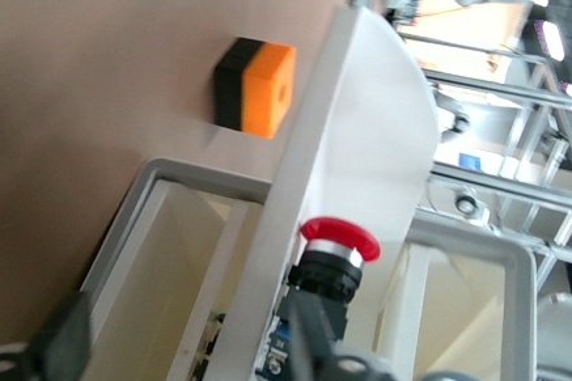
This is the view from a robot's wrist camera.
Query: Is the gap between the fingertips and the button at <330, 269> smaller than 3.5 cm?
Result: No.
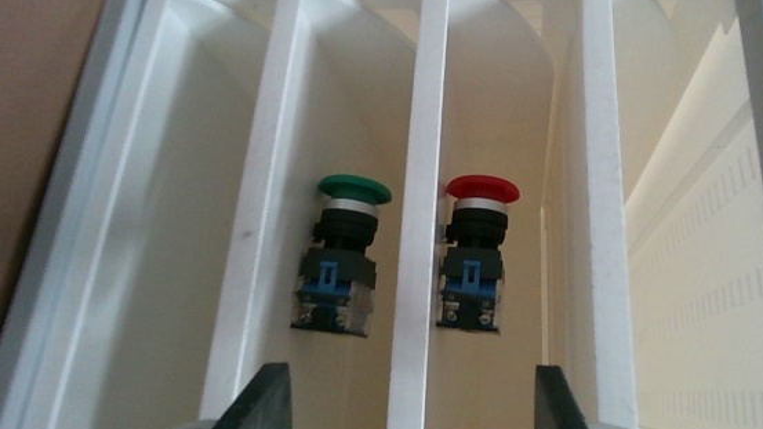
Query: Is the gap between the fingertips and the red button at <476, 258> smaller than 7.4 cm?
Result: No.
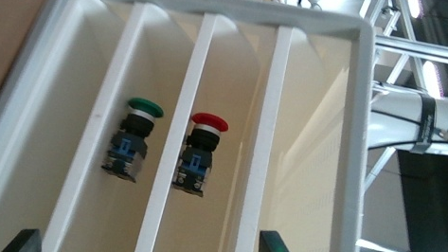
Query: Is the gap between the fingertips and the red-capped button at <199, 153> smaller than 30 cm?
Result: Yes.
